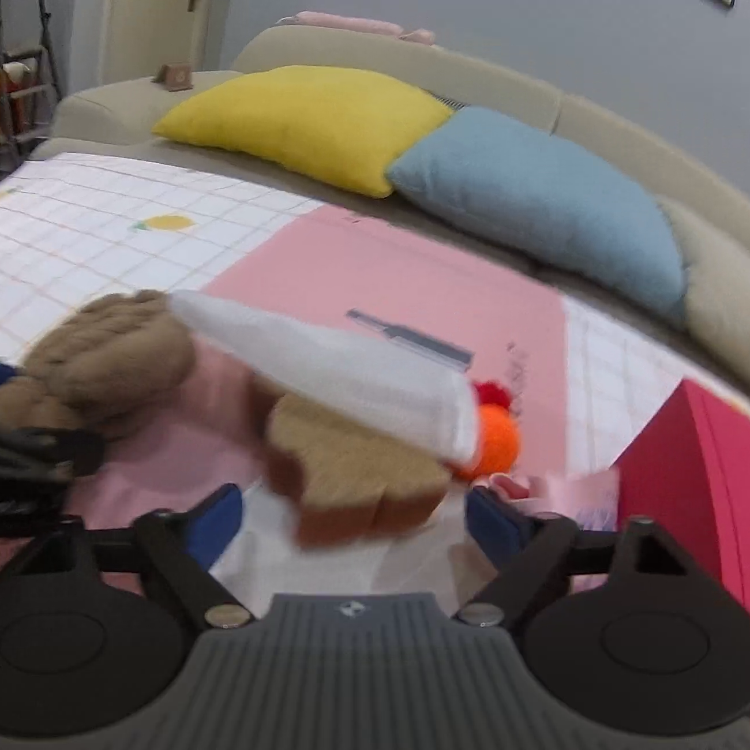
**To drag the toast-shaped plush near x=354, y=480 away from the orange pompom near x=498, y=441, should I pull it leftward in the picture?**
Yes.

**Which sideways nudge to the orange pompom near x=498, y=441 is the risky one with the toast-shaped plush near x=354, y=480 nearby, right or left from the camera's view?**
Left.

